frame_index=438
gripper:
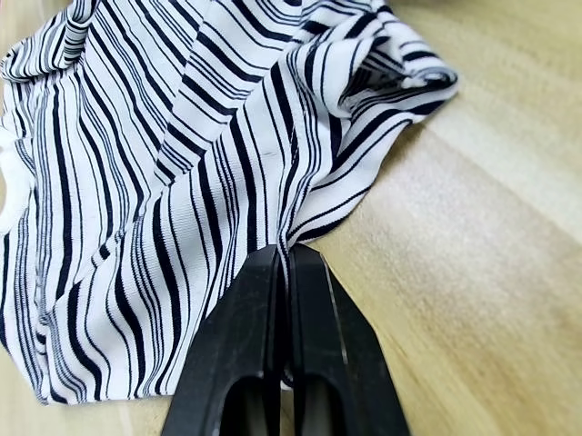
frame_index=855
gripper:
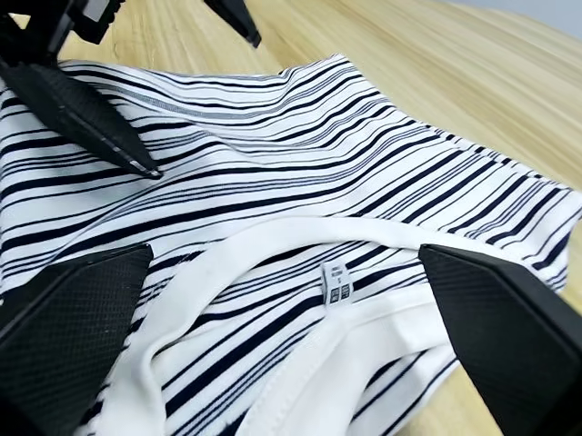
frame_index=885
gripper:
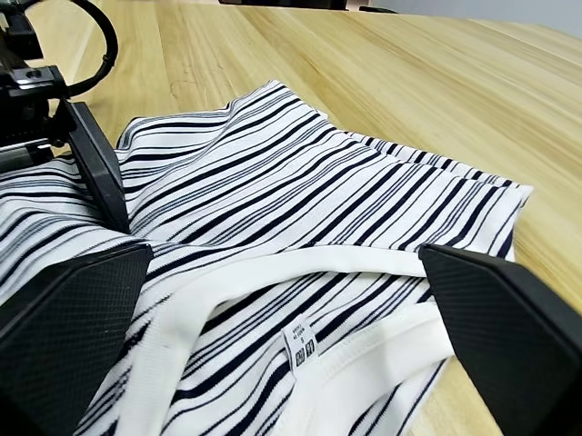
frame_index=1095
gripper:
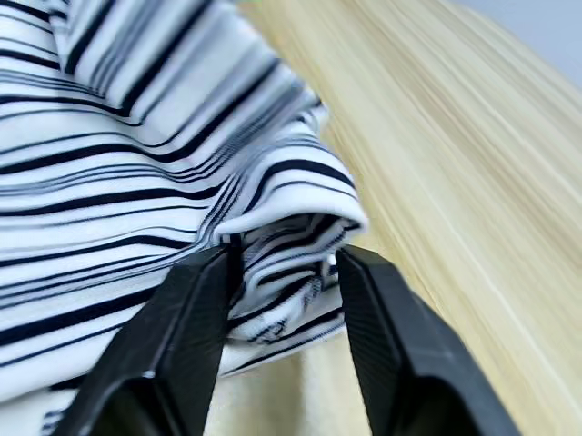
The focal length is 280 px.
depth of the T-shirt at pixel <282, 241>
Roughly 0.092 m
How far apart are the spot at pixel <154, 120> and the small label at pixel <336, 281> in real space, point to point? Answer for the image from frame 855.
Roughly 0.127 m
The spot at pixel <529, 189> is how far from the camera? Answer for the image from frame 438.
Roughly 0.074 m
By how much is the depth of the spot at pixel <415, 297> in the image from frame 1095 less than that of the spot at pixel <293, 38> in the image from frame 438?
0.054 m
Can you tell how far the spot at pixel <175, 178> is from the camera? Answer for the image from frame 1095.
Roughly 0.125 m
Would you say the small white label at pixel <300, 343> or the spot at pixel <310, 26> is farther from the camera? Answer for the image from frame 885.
The spot at pixel <310, 26>
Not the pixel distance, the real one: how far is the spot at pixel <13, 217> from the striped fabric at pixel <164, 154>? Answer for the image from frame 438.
Roughly 0.129 m
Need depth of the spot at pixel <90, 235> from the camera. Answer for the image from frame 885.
Roughly 0.115 m
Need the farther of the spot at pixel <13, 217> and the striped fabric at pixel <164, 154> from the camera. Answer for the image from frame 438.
The spot at pixel <13, 217>
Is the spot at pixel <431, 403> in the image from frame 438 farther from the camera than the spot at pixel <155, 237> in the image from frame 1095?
No
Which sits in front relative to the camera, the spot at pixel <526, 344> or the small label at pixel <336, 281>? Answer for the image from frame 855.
The spot at pixel <526, 344>
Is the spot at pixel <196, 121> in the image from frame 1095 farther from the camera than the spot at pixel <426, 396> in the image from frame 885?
Yes
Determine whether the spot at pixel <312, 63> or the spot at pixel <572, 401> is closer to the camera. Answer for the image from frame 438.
The spot at pixel <572, 401>
